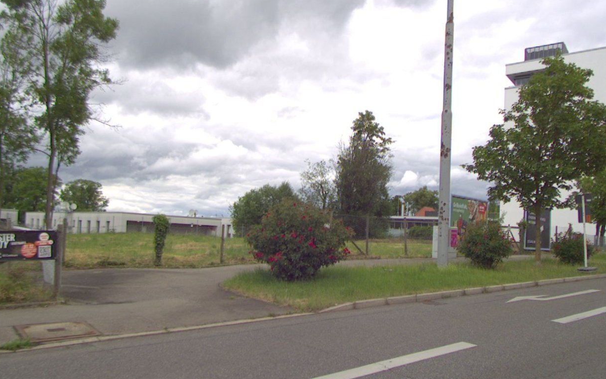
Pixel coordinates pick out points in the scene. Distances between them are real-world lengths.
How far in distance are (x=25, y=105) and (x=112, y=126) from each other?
903 cm

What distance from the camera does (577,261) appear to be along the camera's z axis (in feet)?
72.4

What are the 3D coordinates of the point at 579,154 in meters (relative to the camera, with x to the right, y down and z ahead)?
(10.79, -1.31, 19.49)

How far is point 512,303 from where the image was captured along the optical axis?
10655 millimetres

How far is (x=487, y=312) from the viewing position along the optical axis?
936 centimetres

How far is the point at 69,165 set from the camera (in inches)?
1384

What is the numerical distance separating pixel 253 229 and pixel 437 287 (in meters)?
4.60

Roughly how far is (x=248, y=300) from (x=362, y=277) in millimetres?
3300

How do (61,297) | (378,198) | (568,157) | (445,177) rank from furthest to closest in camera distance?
(378,198)
(568,157)
(445,177)
(61,297)

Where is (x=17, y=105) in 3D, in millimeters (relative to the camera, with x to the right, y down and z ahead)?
(-19008, -5310, 32917)

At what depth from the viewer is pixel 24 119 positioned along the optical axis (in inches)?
1298

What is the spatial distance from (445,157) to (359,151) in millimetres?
36398

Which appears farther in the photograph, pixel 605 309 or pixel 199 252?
pixel 199 252

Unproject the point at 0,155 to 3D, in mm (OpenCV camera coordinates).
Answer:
(-19789, -2148, 32162)

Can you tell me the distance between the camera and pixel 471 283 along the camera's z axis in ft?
42.6

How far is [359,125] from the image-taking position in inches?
2296

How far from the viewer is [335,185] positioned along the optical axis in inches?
2202

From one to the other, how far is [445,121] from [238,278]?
928 centimetres

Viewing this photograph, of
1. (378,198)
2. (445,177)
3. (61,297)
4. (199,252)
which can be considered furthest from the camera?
(378,198)

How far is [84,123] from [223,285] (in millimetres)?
22475

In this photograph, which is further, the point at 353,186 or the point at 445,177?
the point at 353,186

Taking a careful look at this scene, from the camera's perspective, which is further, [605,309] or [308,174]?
[308,174]

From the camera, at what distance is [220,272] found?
14.7 meters
